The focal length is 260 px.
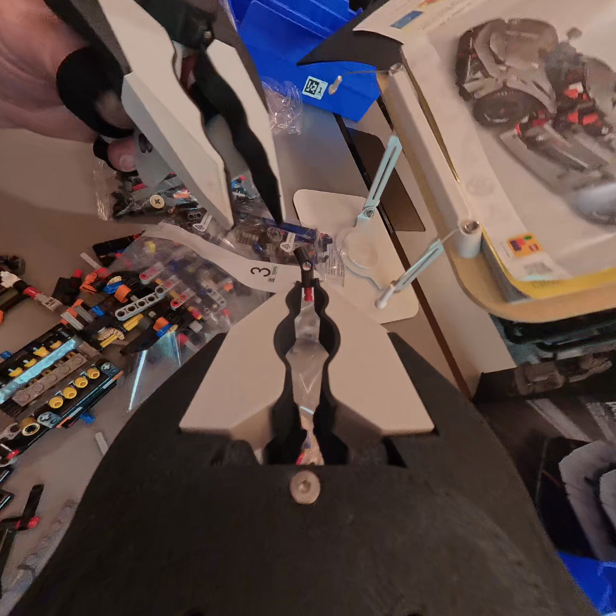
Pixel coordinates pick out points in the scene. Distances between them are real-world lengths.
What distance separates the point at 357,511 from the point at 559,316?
219 mm

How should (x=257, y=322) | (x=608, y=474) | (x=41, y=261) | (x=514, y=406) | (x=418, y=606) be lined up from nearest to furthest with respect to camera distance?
(x=418, y=606)
(x=257, y=322)
(x=41, y=261)
(x=608, y=474)
(x=514, y=406)

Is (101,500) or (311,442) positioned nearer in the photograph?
(101,500)

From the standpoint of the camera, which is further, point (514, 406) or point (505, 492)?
point (514, 406)

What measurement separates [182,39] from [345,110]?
19.32 inches

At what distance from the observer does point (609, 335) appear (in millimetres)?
939

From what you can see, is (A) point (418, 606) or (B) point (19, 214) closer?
(A) point (418, 606)

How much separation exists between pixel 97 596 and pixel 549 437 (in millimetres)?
425

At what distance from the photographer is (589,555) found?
283mm

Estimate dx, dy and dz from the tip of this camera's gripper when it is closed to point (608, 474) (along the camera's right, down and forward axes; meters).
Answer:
(0.306, 0.184, 0.111)

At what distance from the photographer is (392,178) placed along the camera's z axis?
535mm

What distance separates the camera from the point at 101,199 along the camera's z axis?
0.820 ft

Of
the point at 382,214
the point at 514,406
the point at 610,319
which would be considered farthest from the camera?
the point at 610,319

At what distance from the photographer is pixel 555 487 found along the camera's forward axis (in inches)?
11.88

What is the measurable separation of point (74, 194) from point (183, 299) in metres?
0.159

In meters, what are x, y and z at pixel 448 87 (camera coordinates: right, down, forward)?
(0.124, -0.194, 0.228)

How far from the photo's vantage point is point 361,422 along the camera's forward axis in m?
0.066

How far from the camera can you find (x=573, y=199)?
0.595ft

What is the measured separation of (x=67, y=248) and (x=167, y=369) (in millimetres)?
140

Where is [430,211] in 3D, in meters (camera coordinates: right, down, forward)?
(0.112, -0.088, 0.236)

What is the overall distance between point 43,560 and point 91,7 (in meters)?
0.286

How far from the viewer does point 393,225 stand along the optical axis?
47.1cm

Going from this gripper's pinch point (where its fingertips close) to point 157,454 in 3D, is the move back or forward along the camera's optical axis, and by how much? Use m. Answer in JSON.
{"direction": "back", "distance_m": 0.095}

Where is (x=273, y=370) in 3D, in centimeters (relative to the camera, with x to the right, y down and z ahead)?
(-1.1, 1.9, 7.9)

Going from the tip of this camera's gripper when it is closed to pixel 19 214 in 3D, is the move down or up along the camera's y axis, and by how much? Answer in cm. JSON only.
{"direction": "up", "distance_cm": 6.6}

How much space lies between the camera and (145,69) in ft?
0.342

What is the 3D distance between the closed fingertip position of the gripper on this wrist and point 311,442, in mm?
182
